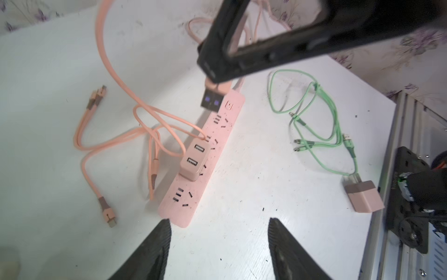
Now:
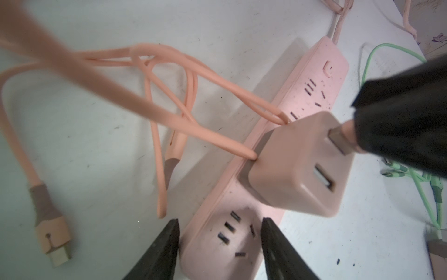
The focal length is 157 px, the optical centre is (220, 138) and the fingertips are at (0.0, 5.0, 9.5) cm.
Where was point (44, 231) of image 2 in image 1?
[105, 213]
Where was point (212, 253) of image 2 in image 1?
[171, 206]
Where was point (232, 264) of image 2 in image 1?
[181, 209]
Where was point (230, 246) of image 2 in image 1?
[179, 202]
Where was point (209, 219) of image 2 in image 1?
[168, 192]
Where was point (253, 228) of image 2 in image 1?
[190, 193]
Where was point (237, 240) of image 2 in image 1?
[182, 199]
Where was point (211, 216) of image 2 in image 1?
[168, 191]
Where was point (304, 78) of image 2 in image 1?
[213, 116]
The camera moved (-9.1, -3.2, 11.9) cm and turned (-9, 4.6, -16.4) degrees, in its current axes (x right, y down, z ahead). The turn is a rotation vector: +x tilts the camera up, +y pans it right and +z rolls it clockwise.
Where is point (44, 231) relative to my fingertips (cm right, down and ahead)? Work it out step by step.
Same point in image 1: (105, 213)
Lens distortion: small
Without the rotation = (105, 213) rotated by (9, -4.6, 16.4) degrees = (77, 152)
Parallax in y = 152 - 231 = -79 px
Pixels from centre = 152 - 138 = 14 px
Depth = (focal length * move down - pixels from centre * move ahead) / parallax = (157 * (-3.2) - 14 * 11.9) / (-79) = (-502.4 - 166.6) / (-79) = -669 / (-79) = 8.5 cm
Right of the camera: about -9.6 cm
Down from the camera: about 4.7 cm
From the fingertips = (right, down, depth) - fingertips = (-9.6, 4.7, 8.5) - (0.0, 5.0, 9.5) = (-9.6, -0.3, -1.0) cm
Between the fingers? no
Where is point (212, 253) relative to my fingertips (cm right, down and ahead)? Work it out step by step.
Same point in image 1: (171, 206)
Lens distortion: small
Without the rotation = (171, 206) rotated by (9, -4.6, 16.4) degrees = (146, 163)
Parallax in y = 163 - 253 = -90 px
Pixels from centre = 163 - 138 = 25 px
Depth = (focal length * move down - pixels from centre * move ahead) / parallax = (157 * (-3.2) - 25 * 11.9) / (-90) = (-502.4 - 297.5) / (-90) = -799.9 / (-90) = 8.9 cm
Right of the camera: about -0.5 cm
Down from the camera: about 6.1 cm
From the fingertips = (right, down, depth) - fingertips = (-0.5, 6.1, 8.9) - (0.0, 5.0, 9.5) = (-0.5, 1.1, -0.6) cm
Between the fingers? yes
